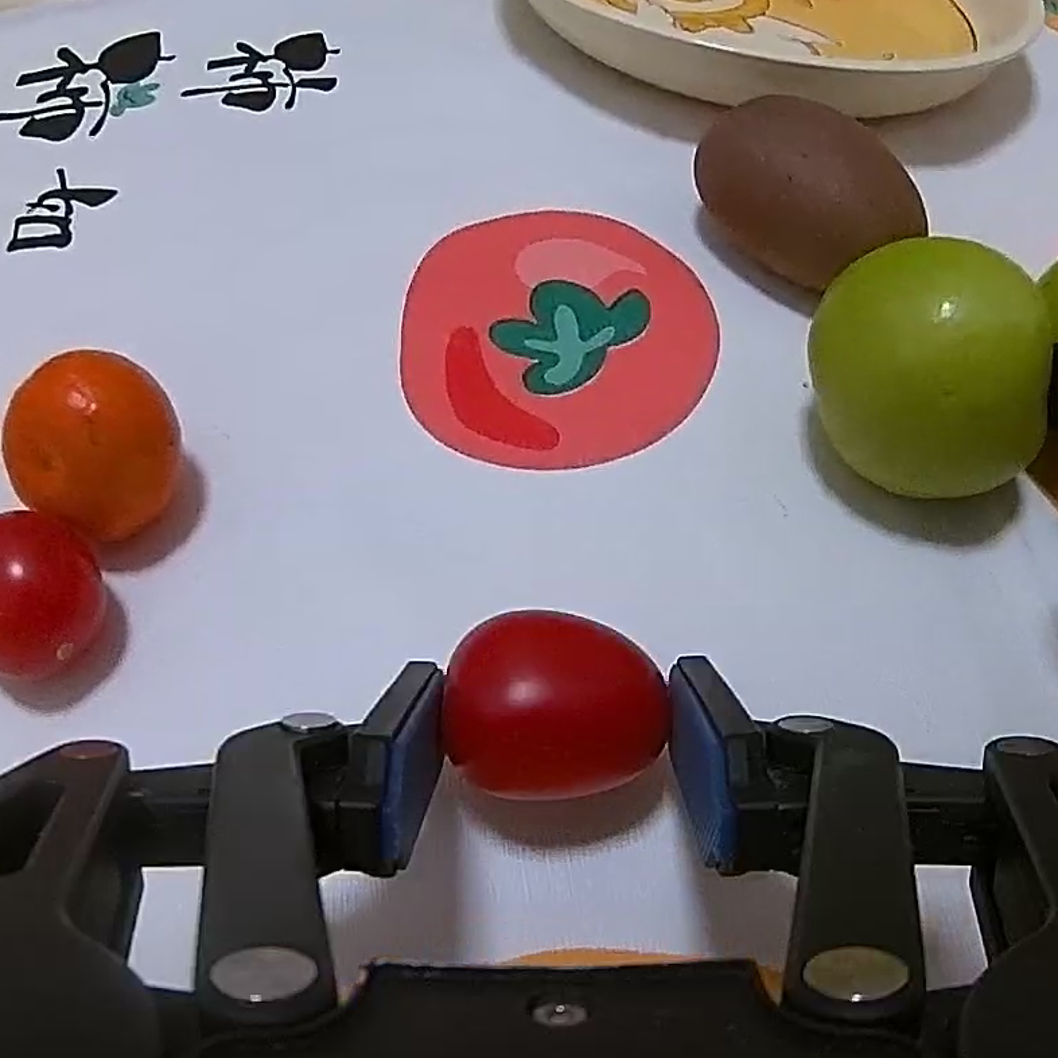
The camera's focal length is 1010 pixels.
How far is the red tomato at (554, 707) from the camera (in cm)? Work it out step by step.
Real span ≈ 2.7 cm
Edge pixels: (554, 613), (554, 798)
Apparent span = 798 - 613 = 185 px
Distance from the camera = focal length * real span / apparent span = 1010 * 2.7 / 185 = 14.7 cm
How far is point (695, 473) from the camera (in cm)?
21.2
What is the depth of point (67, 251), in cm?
25.3
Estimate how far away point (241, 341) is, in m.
0.23
